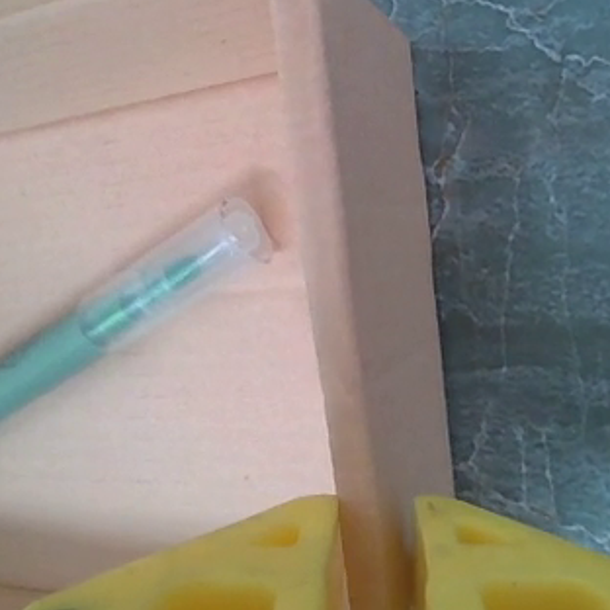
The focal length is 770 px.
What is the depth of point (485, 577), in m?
0.070
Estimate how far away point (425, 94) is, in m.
0.125
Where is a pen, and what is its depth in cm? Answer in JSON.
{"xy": [59, 350], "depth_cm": 14.9}
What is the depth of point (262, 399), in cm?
14.0
